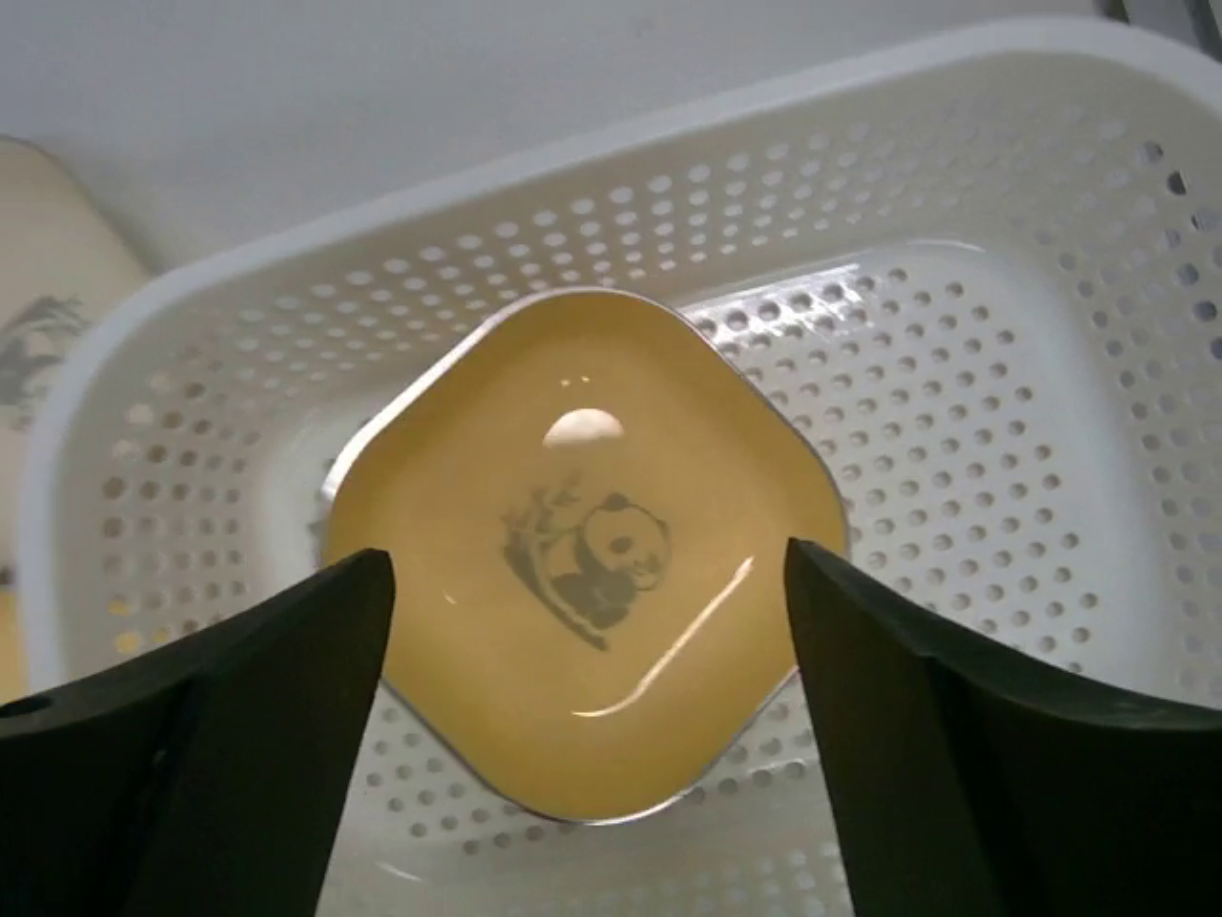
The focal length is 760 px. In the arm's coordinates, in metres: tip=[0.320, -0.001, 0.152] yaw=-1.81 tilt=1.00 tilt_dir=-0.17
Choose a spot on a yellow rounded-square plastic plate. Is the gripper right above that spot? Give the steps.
Yellow rounded-square plastic plate: at (583, 495)
Where the gripper would land: (638, 559)
Error right in the picture ≈ -0.019 m
Error up in the picture ≈ 0.022 m
Picture right, in the arm's axes = (cos(yaw), sin(yaw)) = (cos(-1.81), sin(-1.81)) = (-0.237, -0.972)
Picture up, in the arm's axes = (-sin(yaw), cos(yaw)) = (0.972, -0.237)
Move = error right · picture right + error up · picture up = -0.019 · (-0.237, -0.972) + 0.022 · (0.972, -0.237) = (0.026, 0.013) m
Target = tip + move = (0.320, -0.001) + (0.026, 0.013) = (0.346, 0.012) m
Length of the move = √(0.026² + 0.013²) = 0.029 m
Lined up (within 0.02 m)? 0.029 ≥ 0.02, so no
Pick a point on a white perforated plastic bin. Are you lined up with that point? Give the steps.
White perforated plastic bin: at (948, 243)
Where the gripper would land: (638, 559)
Error right in the picture ≈ 0.113 m
Error up in the picture ≈ 0.110 m
Picture right, in the arm's axes = (cos(yaw), sin(yaw)) = (cos(-1.81), sin(-1.81)) = (-0.237, -0.972)
Picture up, in the arm's axes = (-sin(yaw), cos(yaw)) = (0.972, -0.237)
Move = error right · picture right + error up · picture up = 0.113 · (-0.237, -0.972) + 0.110 · (0.972, -0.237) = (0.080, -0.136) m
Target = tip + move = (0.320, -0.001) + (0.080, -0.136) = (0.400, -0.137) m
Length of the move = √(0.080² + (-0.136)²) = 0.158 m
Lined up (within 0.02 m)? 0.158 ≥ 0.02, so no
